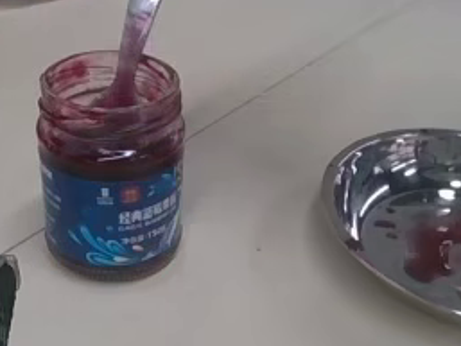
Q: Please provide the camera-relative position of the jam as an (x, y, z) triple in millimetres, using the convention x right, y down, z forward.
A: -35, -21, 258
